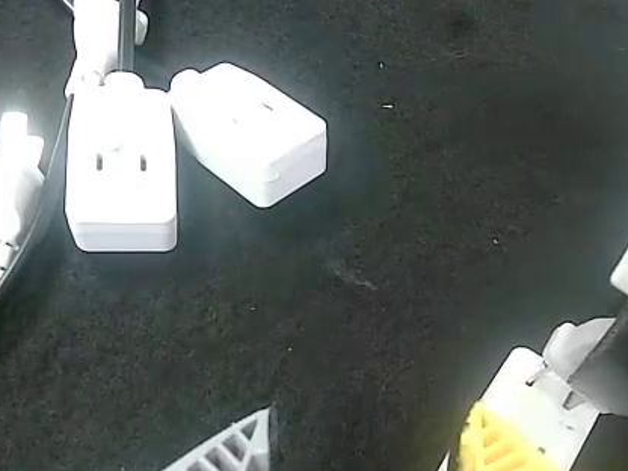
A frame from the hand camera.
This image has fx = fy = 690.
the white block at pixel [252, 115] width ... 0.036 m
the white block at pixel [252, 115] overall length ... 0.059 m
range the loose plug at pixel [5, 180] to the white block at pixel [252, 115] ... 0.077 m
the loose plug at pixel [5, 180] z distance from camera ... 0.202 m
